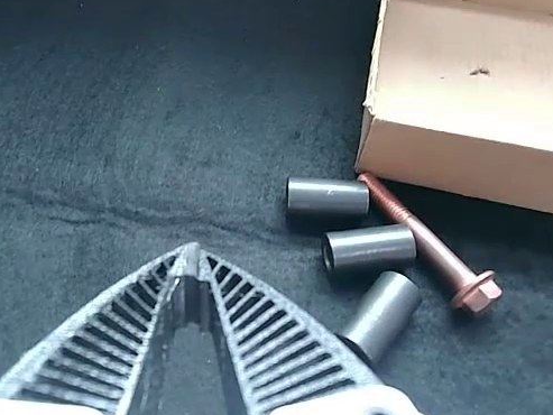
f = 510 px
Input: Which would the camera see as farther away: the surface at (353, 300) or the surface at (195, 1)?
Output: I'd go with the surface at (195, 1).
Input: Kindly provide the distance between the cardboard box seen at (471, 157) and the surface at (300, 1).
Output: That's roughly 14.6 cm.
Input: Straight-line distance, the surface at (479, 325) to the surface at (21, 135)?
Output: approx 20.8 cm
Input: Estimate how far from the lens the cardboard box seen at (471, 157) is.
Output: 21.1 cm.
Input: From this vantage point, how far off is the surface at (300, 1)?
Output: The surface at (300, 1) sits about 29.5 cm away.
Input: When you look at this picture and think about how far things are from the camera, which would you say is nearer, the surface at (479, 325) or the surface at (347, 14)?
Output: I'd say the surface at (479, 325).
